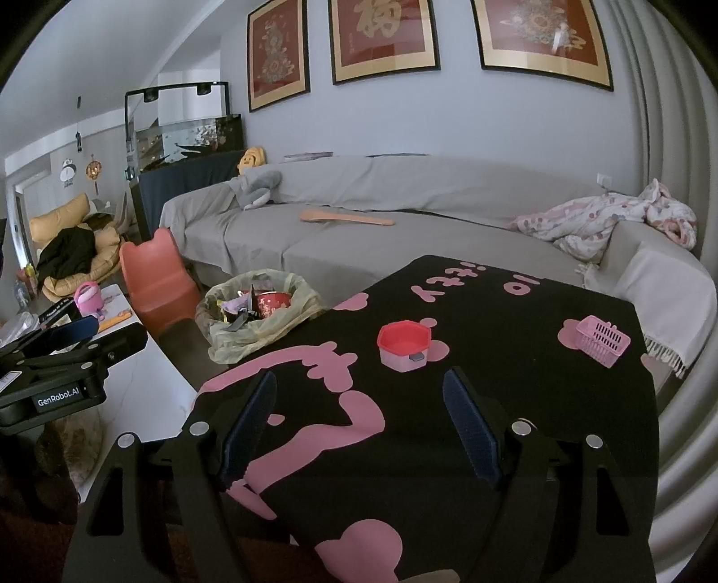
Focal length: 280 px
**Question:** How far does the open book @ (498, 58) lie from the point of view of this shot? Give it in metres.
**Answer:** I can't answer that: there isn't an open book in the photo.

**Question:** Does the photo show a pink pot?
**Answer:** Yes

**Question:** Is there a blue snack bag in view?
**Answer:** No

